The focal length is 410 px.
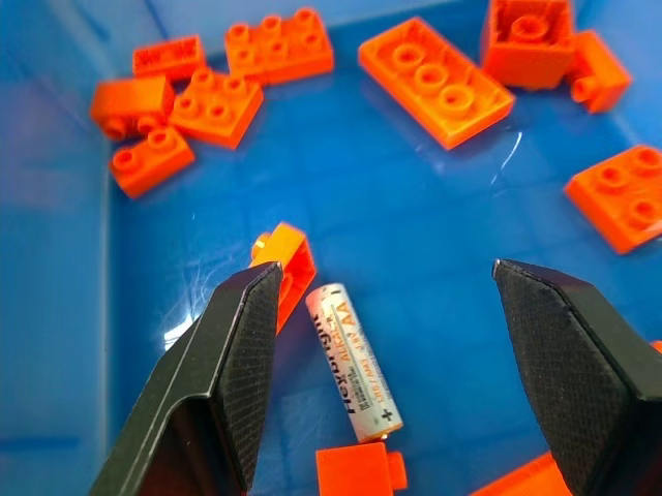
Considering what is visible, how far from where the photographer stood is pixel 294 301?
14.0 cm

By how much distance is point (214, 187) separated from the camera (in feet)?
0.545

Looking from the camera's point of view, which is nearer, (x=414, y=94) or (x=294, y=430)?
(x=294, y=430)

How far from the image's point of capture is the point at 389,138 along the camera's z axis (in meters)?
0.172

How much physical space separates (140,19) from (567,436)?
21.4 centimetres

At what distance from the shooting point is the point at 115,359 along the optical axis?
0.136 meters

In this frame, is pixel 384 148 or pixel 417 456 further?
pixel 384 148

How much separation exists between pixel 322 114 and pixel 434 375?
0.118 meters

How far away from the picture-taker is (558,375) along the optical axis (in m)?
0.074

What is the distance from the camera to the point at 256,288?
8.4 centimetres

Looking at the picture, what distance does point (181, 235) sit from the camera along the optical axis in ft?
0.515

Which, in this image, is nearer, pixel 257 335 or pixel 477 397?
pixel 257 335

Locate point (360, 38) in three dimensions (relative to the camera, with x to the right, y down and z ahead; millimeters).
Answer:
(17, -103, 199)

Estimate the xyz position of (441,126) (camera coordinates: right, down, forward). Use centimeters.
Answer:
(4.5, -4.8, 16.0)

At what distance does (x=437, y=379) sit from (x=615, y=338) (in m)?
0.070

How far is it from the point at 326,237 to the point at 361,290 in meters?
0.025

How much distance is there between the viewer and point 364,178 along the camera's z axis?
165mm

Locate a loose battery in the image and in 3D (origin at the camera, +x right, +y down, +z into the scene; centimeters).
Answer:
[353, 363], at (0.8, 3.5, 12.3)
